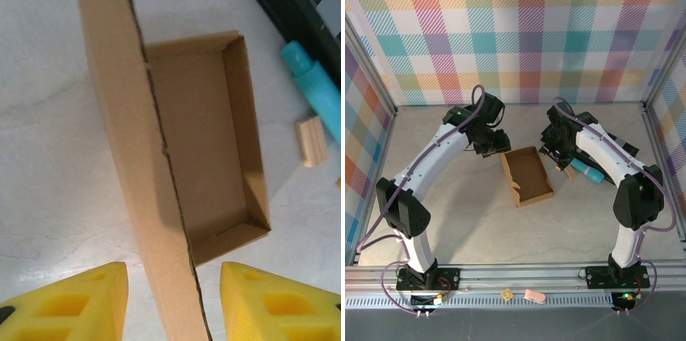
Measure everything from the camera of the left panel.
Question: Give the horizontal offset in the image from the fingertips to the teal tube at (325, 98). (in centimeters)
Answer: About 18.0 cm right, I think.

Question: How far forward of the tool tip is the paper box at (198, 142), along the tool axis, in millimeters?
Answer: 226 mm forward.

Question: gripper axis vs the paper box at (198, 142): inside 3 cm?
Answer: No

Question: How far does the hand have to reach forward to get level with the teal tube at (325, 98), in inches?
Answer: The teal tube at (325, 98): 10.2 in.

